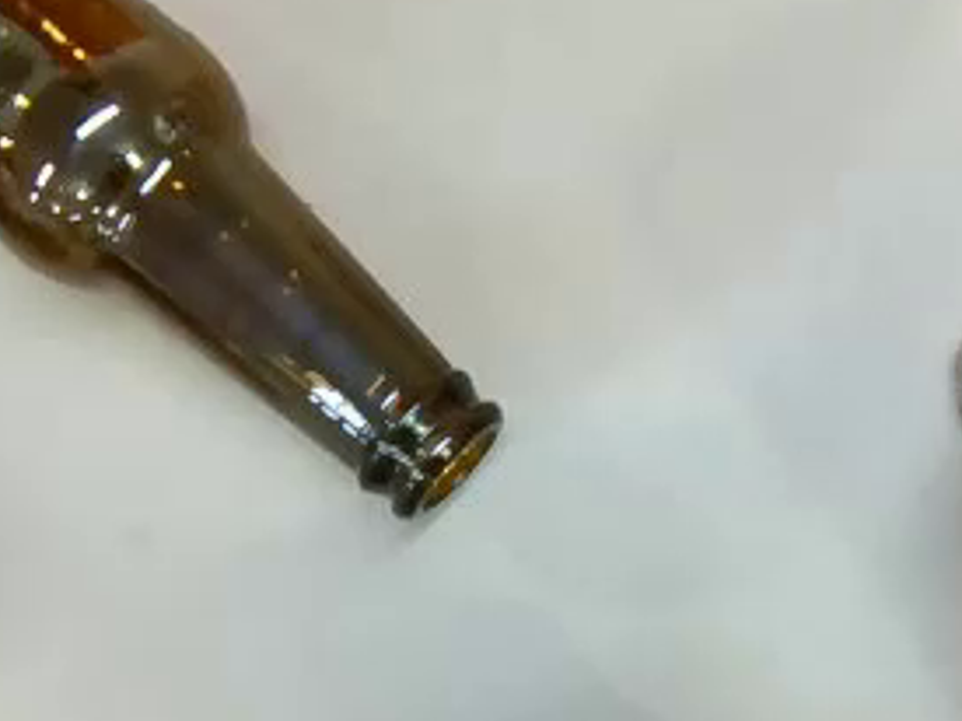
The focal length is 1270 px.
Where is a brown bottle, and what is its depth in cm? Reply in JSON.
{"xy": [120, 162], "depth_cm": 21.6}
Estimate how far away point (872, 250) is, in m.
0.239
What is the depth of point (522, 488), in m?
0.246
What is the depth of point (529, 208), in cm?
25.1
